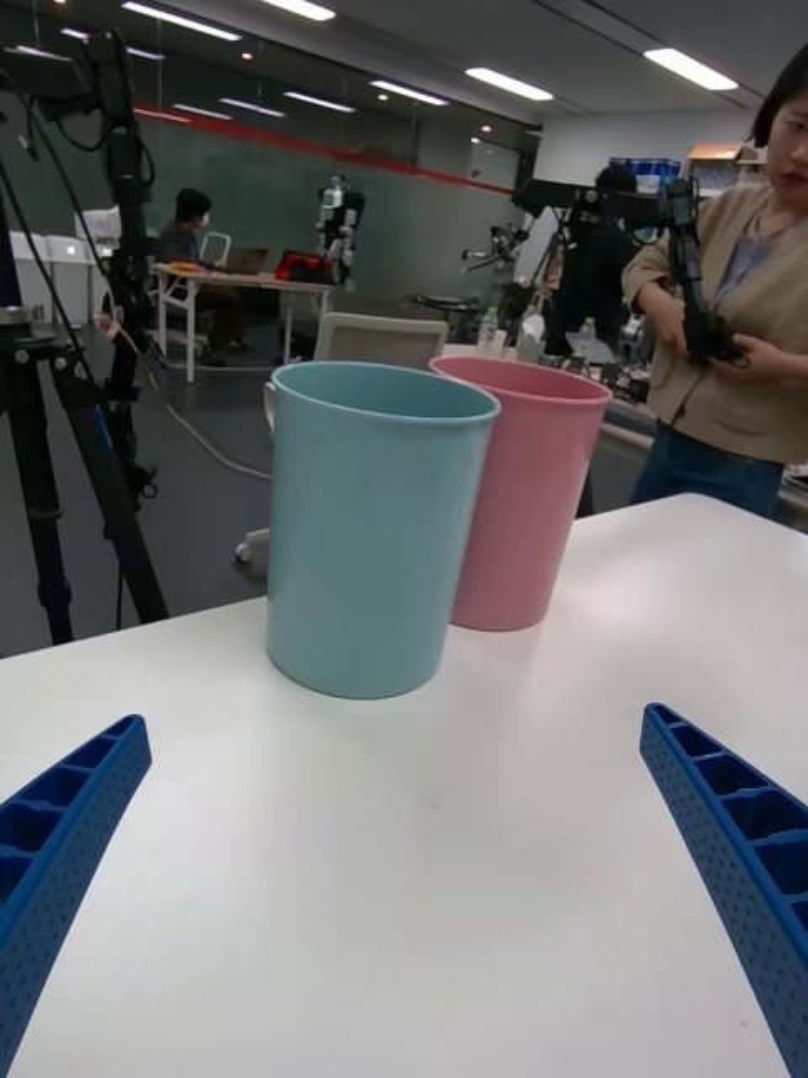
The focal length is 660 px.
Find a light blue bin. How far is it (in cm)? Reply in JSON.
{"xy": [371, 522], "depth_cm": 39.5}
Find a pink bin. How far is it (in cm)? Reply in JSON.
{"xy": [532, 487], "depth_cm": 50.5}
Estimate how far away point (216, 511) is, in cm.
262.8
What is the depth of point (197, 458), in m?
3.015
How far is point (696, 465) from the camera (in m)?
1.302
